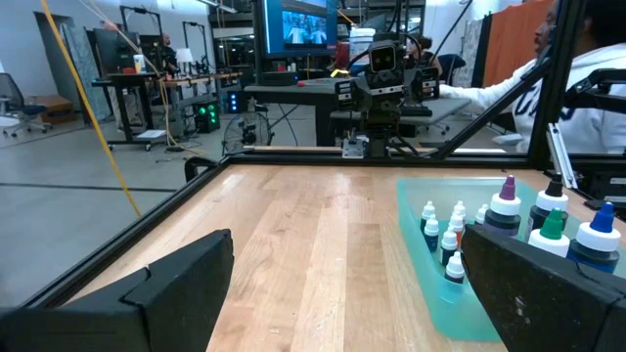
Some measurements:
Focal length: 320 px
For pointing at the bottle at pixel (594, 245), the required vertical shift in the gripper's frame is down.
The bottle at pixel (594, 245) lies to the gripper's right.
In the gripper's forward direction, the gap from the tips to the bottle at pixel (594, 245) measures 135 millimeters.
